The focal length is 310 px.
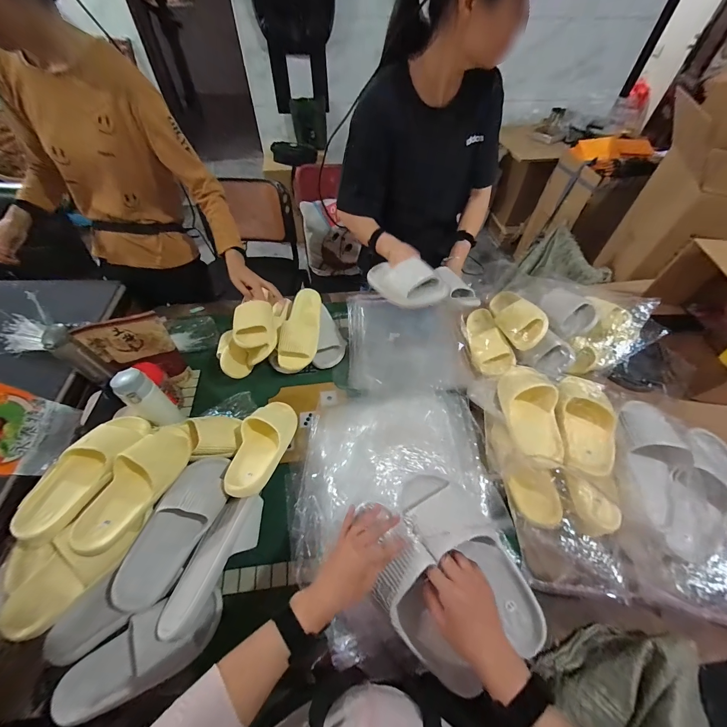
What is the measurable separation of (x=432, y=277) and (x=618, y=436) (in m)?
0.480

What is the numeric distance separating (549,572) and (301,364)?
696 mm

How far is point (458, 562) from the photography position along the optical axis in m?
0.420

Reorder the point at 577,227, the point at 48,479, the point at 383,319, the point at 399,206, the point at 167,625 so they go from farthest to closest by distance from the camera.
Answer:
the point at 577,227 > the point at 383,319 > the point at 399,206 > the point at 48,479 > the point at 167,625

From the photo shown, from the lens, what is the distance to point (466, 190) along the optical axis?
2.716 feet

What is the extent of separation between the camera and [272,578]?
59.2 cm

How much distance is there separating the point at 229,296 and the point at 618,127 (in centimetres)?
221.7

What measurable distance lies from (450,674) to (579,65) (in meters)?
2.654

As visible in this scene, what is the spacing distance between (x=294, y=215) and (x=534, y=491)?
1374 mm

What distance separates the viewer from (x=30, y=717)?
0.475m

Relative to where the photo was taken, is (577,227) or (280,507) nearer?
(280,507)

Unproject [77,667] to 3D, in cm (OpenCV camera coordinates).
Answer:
(-45.3, 48.1, 49.1)

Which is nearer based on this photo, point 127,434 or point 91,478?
point 91,478

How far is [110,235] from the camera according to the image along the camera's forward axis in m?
0.859

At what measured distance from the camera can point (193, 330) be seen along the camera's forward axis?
3.108ft

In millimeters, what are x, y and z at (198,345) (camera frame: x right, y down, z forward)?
(-493, -52, 928)

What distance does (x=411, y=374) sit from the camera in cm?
83.5

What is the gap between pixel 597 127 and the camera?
1642mm

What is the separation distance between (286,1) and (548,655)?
2.530 metres

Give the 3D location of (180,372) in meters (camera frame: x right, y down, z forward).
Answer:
(-0.484, 0.023, 0.821)

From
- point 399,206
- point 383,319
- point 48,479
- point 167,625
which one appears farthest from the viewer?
point 383,319

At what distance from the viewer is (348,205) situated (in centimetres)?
82.8
